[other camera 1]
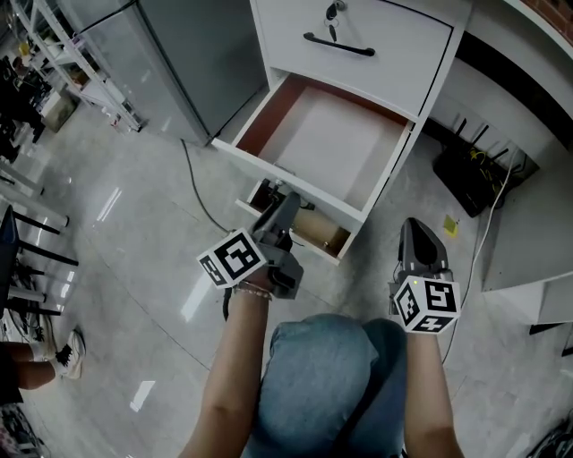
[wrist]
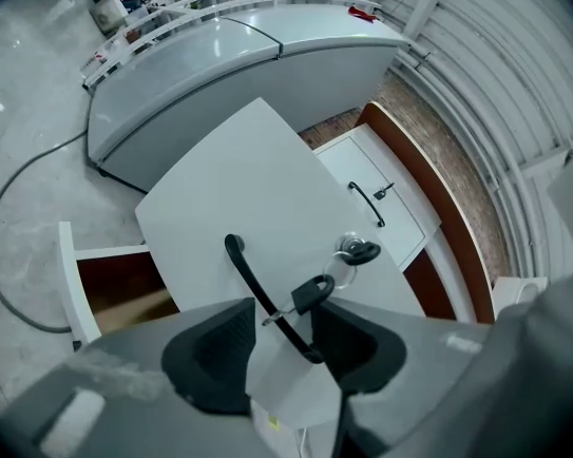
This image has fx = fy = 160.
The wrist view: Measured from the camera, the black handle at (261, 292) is 5 inches away.
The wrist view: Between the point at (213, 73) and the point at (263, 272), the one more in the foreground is the point at (263, 272).
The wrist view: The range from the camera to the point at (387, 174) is 12 inches.
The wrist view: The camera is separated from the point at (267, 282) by 5 inches.
